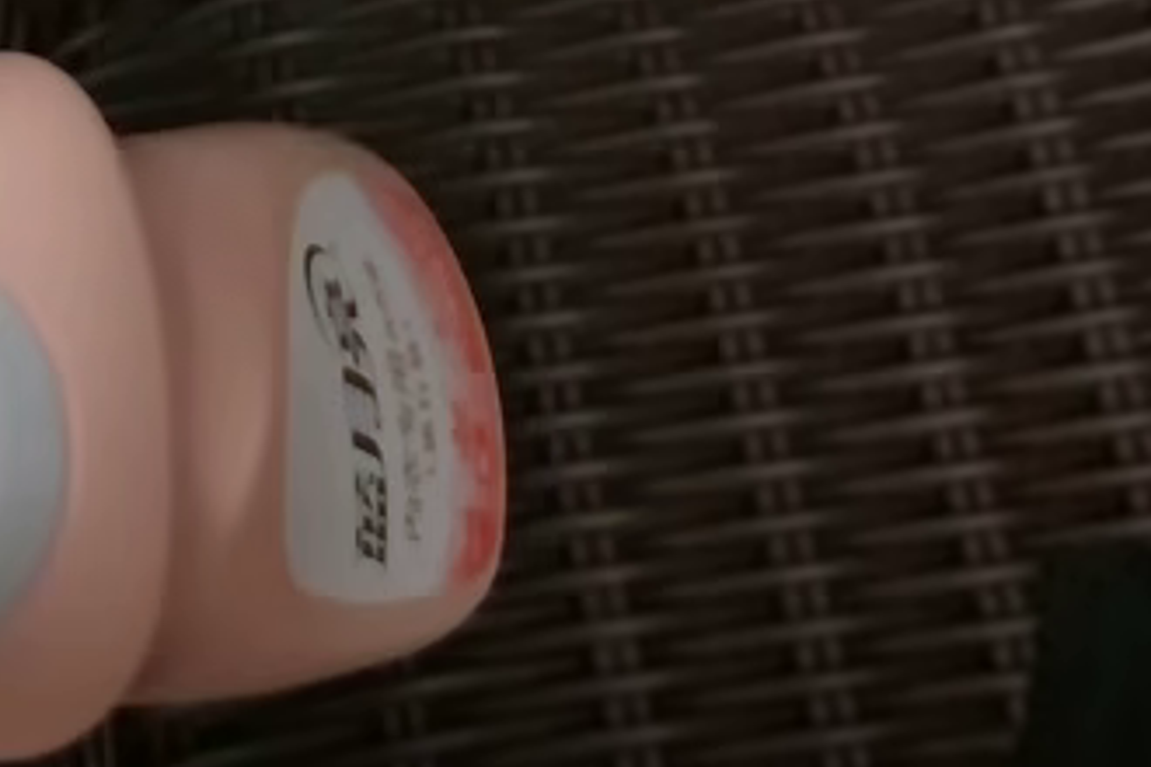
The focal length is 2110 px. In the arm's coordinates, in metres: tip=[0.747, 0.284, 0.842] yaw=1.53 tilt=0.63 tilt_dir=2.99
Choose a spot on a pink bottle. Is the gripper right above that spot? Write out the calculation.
Pink bottle: at (204, 461)
Going straight down, the gripper lands at: (279, 613)
Error right in the picture ~ -0.006 m
Error up in the picture ~ 0.012 m
Picture right, in the arm's axes = (cos(yaw), sin(yaw)) = (cos(1.53), sin(1.53)) = (0.041, 0.999)
Picture up, in the arm's axes = (-sin(yaw), cos(yaw)) = (-0.999, 0.041)
Move = error right * picture right + error up * picture up = -0.006 * (0.041, 0.999) + 0.012 * (-0.999, 0.041) = (-0.012, -0.006) m
Goal = tip + move = (0.747, 0.284) + (-0.012, -0.006) = (0.735, 0.278) m
Distance to move = sqrt((-0.012)**2 + (-0.006)**2) = 0.013 m
Lined up (within 0.02 m)? 0.013 < 0.02, so yes
